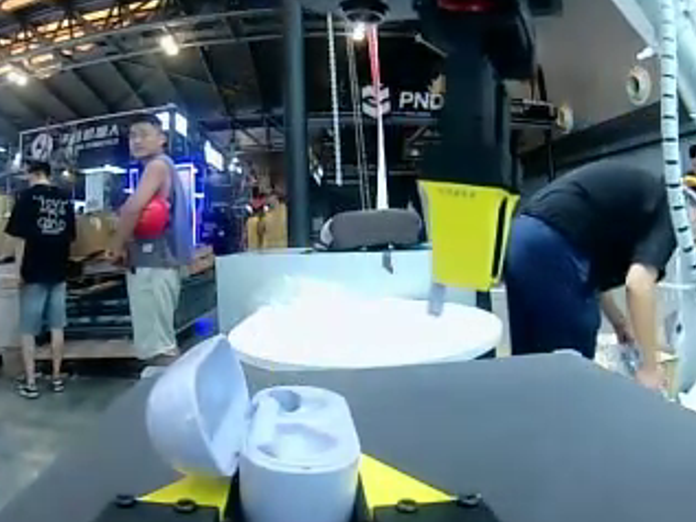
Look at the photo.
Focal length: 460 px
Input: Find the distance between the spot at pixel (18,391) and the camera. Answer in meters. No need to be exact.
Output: 2.23 m
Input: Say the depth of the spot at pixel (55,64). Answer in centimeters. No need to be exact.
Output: 475 cm
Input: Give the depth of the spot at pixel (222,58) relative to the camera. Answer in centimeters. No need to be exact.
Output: 551 cm
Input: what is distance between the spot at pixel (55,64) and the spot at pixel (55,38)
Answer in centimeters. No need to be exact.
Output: 37 cm
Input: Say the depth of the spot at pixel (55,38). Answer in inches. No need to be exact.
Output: 179 in
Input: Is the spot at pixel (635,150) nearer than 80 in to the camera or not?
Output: no
